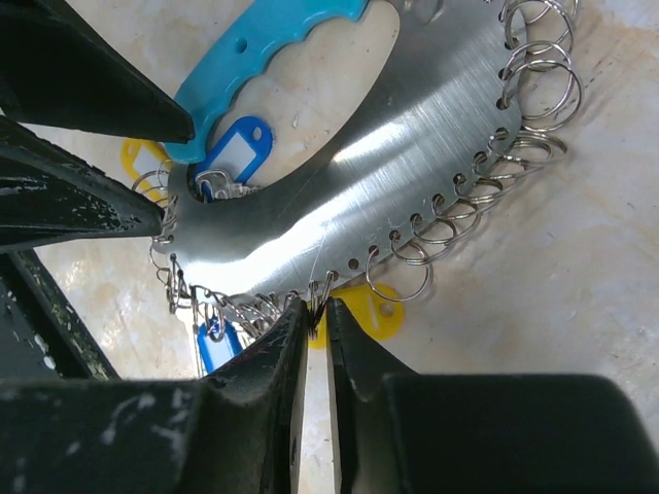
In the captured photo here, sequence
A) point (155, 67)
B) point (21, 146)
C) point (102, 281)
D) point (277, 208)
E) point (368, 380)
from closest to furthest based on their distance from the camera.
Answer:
point (368, 380) → point (21, 146) → point (277, 208) → point (155, 67) → point (102, 281)

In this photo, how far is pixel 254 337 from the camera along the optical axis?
18.2cm

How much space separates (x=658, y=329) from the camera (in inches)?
4.55

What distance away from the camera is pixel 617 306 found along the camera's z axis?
0.120 m

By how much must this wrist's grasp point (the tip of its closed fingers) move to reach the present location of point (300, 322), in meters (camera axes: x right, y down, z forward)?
(-0.005, 0.001, -0.033)

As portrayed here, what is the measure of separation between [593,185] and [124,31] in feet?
0.787

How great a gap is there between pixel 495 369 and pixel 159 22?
8.92 inches

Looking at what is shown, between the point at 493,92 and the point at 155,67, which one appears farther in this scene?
the point at 155,67

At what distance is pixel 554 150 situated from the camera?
126mm

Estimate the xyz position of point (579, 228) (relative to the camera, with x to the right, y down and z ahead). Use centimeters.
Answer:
(7.7, -0.7, 12.4)

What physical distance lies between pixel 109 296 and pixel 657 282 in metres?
0.253

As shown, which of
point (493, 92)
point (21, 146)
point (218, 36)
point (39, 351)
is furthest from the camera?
point (39, 351)

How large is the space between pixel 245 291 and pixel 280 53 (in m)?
0.104

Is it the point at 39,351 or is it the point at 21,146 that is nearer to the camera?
the point at 21,146

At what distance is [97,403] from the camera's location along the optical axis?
32 mm

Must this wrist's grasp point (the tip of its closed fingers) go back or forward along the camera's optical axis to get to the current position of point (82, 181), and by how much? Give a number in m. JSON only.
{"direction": "back", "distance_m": 0.028}

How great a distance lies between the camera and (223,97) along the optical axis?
176 mm

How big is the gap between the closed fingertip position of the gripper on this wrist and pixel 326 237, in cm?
2.7

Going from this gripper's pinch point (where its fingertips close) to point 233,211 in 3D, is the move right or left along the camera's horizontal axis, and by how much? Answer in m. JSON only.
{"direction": "left", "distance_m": 0.039}

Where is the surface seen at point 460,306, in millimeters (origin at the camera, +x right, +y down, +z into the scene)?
(46, 20, 141)

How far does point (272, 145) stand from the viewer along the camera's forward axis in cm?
17.6

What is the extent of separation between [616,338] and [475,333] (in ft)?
0.134

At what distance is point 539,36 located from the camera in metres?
0.127

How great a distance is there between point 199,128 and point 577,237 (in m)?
0.156

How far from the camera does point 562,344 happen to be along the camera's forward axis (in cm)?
12.7

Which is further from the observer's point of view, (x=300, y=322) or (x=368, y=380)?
(x=300, y=322)

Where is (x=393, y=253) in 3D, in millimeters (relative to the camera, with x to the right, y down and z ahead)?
(24, 1, 149)
